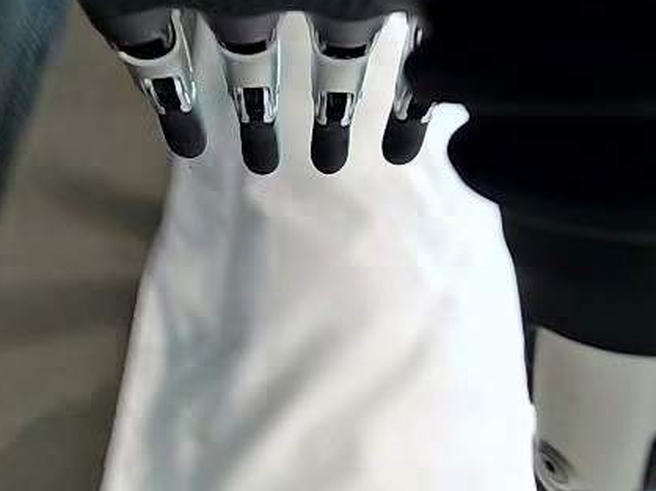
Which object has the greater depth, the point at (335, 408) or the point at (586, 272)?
point at (335, 408)
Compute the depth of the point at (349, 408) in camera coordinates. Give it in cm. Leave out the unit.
24.7
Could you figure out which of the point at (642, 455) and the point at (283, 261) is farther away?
point at (283, 261)
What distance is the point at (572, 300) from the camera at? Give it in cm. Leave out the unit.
6.3
